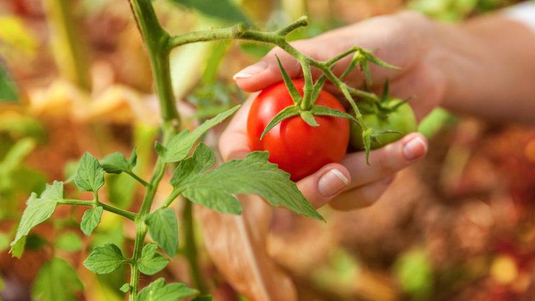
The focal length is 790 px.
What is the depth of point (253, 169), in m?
0.377
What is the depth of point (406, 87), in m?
0.630
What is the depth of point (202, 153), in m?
0.386
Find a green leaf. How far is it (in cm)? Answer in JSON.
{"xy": [240, 182], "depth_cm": 36.8}
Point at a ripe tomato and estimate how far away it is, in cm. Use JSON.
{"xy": [296, 133], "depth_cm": 43.0}
